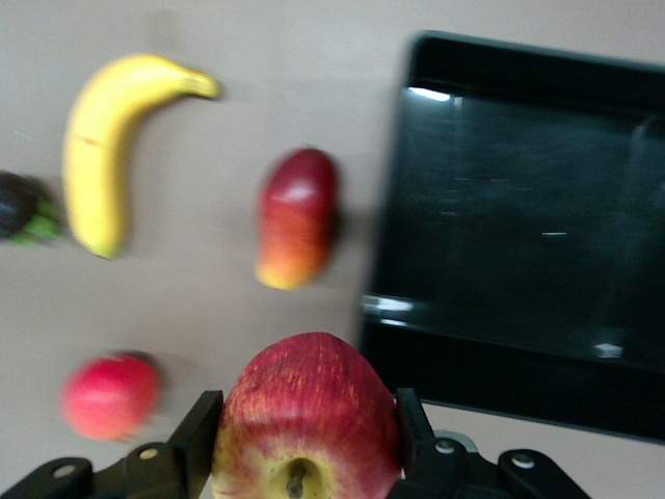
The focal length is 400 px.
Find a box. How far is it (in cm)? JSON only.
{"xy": [499, 369], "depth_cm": 34.3}
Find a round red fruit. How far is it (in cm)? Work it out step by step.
Pixel: (109, 395)
Endpoints: (86, 364), (140, 426)
Size in pixels = √((140 - 86)² + (426 - 364)²) = 82 px
Real size ≈ 7.7 cm
Depth = focal length × real size / size in pixels = 400 × 7.7 / 82 = 37.6 cm
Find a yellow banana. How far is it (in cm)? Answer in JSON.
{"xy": [103, 146], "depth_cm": 32.8}
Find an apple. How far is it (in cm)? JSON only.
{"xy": [307, 426], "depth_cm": 12.7}
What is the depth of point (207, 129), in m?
0.349
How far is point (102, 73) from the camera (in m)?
0.343
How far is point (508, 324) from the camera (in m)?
0.376
